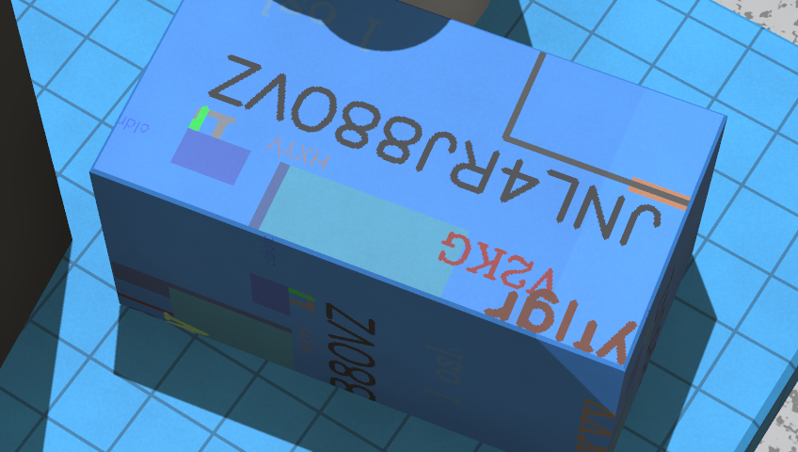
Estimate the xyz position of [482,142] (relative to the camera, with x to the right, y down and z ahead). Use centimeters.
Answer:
(1.9, -1.9, 52.5)

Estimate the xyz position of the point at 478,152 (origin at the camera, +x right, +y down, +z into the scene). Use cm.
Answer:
(1.8, -1.7, 52.4)

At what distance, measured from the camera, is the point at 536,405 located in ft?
1.751

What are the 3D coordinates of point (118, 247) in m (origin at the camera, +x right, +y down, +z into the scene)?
(-0.066, 0.005, 0.552)

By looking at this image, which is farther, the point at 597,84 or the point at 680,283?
the point at 680,283

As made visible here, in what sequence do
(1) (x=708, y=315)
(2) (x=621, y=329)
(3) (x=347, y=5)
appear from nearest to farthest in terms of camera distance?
(2) (x=621, y=329) → (3) (x=347, y=5) → (1) (x=708, y=315)

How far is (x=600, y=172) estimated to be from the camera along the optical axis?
0.522 meters

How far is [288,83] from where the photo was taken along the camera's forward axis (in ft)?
1.745

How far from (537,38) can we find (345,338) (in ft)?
0.386

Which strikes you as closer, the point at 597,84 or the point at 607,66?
the point at 597,84

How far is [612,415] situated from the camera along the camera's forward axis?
52.2 centimetres

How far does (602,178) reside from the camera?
52.1 cm

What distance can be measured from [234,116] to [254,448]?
8.7cm

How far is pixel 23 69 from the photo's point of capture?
51.5 cm

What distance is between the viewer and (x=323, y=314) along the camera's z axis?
0.538 m

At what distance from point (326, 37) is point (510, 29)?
3.76 inches

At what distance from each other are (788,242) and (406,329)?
0.388 ft

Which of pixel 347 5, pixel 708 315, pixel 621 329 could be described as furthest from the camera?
pixel 708 315

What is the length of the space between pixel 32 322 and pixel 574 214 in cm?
14.7

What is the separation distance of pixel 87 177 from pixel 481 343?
134mm

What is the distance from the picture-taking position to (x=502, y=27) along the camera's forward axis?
621mm

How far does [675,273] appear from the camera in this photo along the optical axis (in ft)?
1.803
